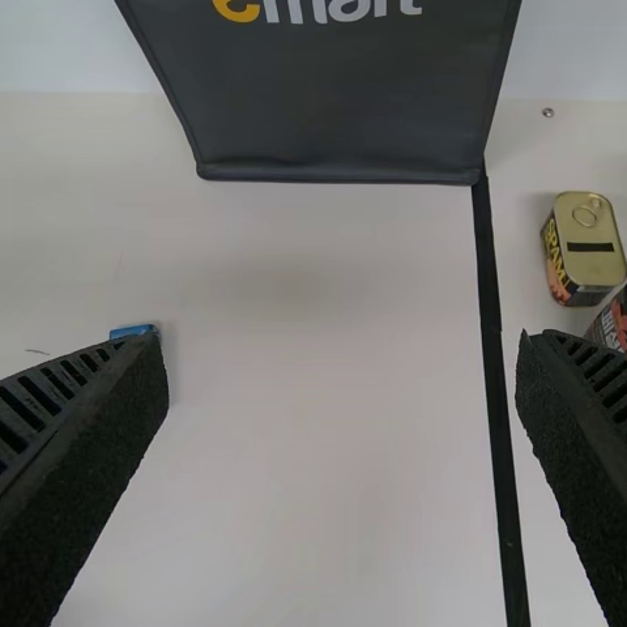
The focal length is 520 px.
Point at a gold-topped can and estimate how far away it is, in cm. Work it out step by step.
Pixel: (581, 242)
Endpoints: (573, 192), (592, 304)
Span in the image = sqrt((592 - 573)**2 + (304 - 192)**2) = 114 px
Actual span ~ 11.0 cm
Depth = focal length * actual span / span in the image = 520 * 11.0 / 114 = 50.2 cm
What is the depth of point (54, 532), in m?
0.071
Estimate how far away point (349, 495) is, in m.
0.413
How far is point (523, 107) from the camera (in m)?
0.592
